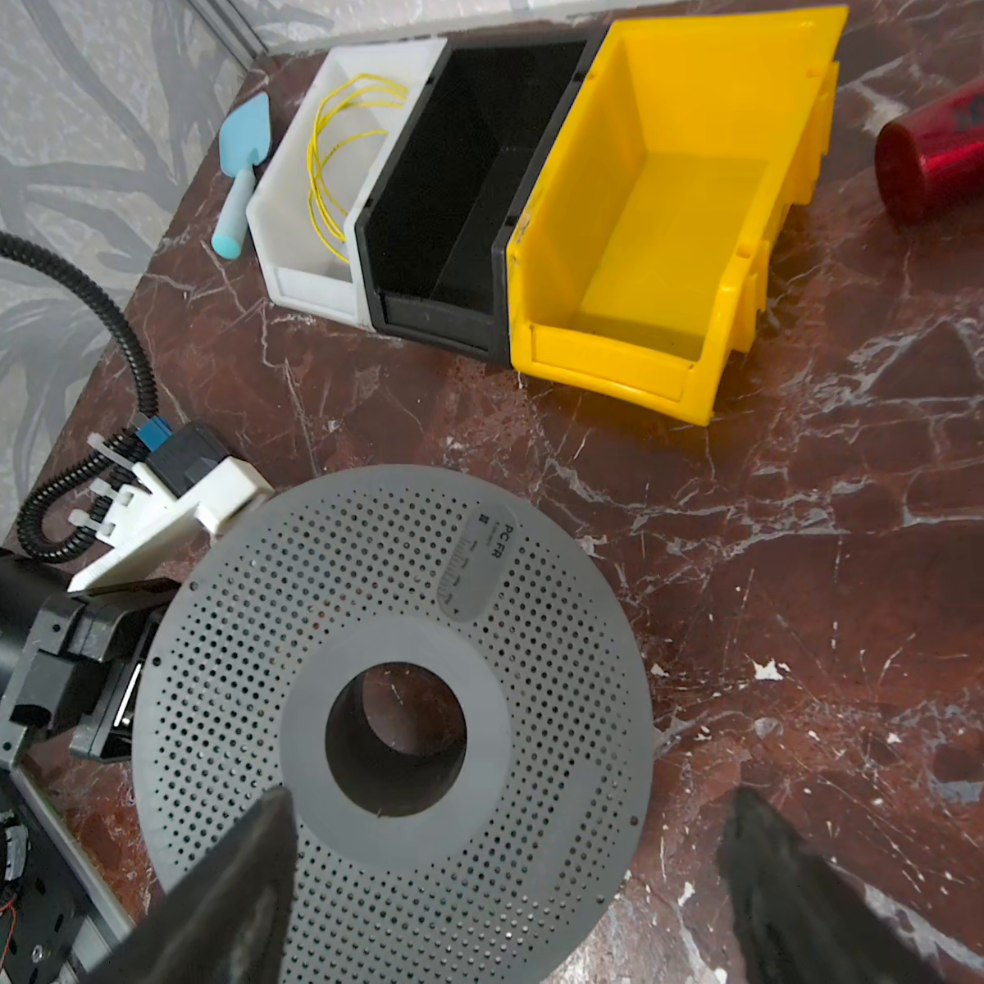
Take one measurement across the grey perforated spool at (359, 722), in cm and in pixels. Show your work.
Physical size ~ 17.1 cm
Opposite edges: (135, 722), (652, 724)
Size in the image = sqrt((652 - 135)**2 + (724 - 722)**2) = 517 px
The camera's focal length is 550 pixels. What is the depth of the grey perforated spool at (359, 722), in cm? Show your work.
Distance from the camera = focal length * physical size / size in the image = 550 * 17.1 / 517 = 18.2 cm
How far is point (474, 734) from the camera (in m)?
0.188
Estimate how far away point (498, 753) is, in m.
0.187
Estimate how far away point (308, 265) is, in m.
0.464
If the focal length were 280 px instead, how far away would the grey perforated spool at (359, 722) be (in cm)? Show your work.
Distance from the camera = focal length * physical size / size in the image = 280 * 17.1 / 517 = 9.3 cm
